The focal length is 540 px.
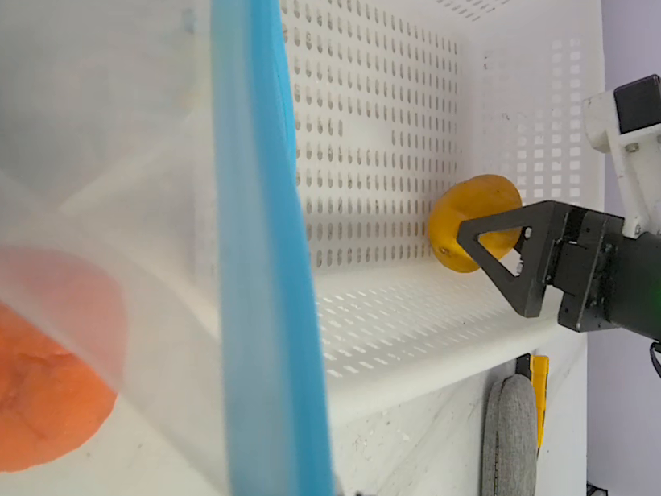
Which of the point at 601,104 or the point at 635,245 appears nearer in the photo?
the point at 635,245

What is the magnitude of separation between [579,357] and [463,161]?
0.36m

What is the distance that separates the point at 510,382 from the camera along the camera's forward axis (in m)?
0.51

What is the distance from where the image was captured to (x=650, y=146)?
1.046 feet

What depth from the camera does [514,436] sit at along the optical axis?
50.2cm

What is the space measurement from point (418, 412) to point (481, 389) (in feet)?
0.34

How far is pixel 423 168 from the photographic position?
0.43 meters

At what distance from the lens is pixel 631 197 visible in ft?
1.06

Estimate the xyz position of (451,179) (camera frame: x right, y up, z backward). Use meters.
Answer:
(0.105, 0.055, -0.461)

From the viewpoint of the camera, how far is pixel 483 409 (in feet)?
1.68

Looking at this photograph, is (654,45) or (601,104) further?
(654,45)

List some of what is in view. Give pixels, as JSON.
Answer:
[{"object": "blue zipper", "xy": [262, 249]}]

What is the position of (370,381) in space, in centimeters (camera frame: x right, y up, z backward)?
(1.9, -5.7, -25.2)

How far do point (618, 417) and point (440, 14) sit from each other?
1.940 feet

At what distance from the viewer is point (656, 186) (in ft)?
1.05

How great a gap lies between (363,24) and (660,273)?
240mm

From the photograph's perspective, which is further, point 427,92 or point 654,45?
point 654,45

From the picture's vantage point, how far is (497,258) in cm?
37.7
